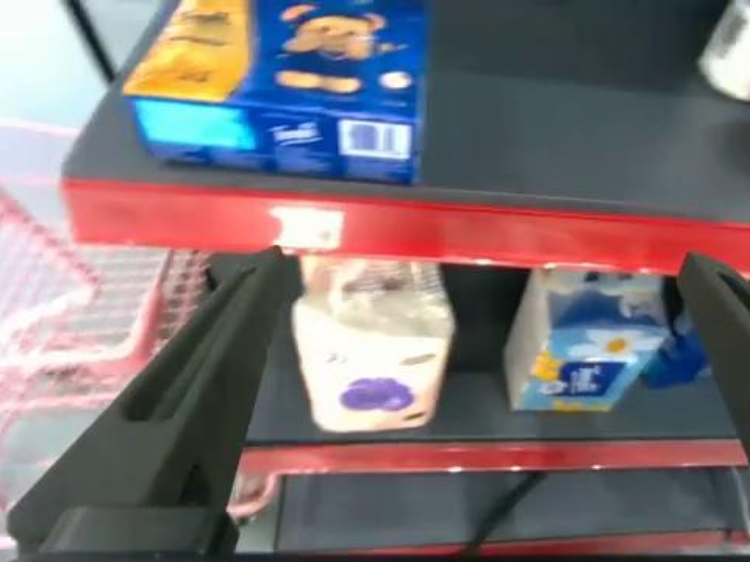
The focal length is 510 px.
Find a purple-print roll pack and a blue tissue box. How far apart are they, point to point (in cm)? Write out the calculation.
Purple-print roll pack: at (371, 352), depth ~ 52.8 cm
Blue tissue box: at (589, 344), depth ~ 55.8 cm
Difference in the image plane ~ 23.5 cm
Depth difference = 55.8 - 52.8 = 3.0 cm
Straight-line distance = sqrt(difference in the image plane**2 + depth difference**2) = sqrt(23.5**2 + 3.0**2) = 23.7 cm
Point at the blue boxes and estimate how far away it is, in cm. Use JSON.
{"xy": [286, 71], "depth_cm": 28.9}
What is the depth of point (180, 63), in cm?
28.7
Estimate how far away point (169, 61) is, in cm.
28.8
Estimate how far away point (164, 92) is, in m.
0.273
